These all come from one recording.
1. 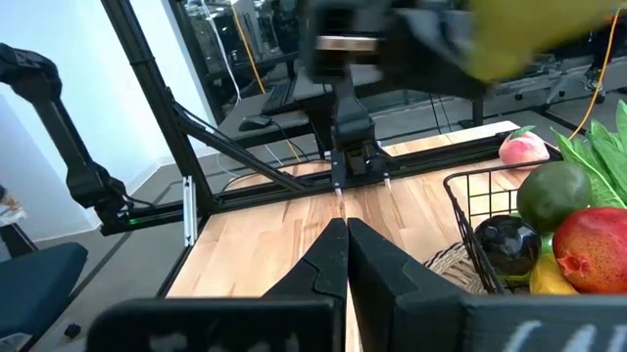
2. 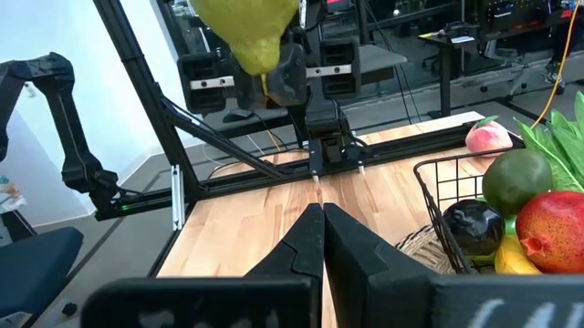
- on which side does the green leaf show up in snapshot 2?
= right
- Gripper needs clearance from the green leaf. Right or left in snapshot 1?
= left
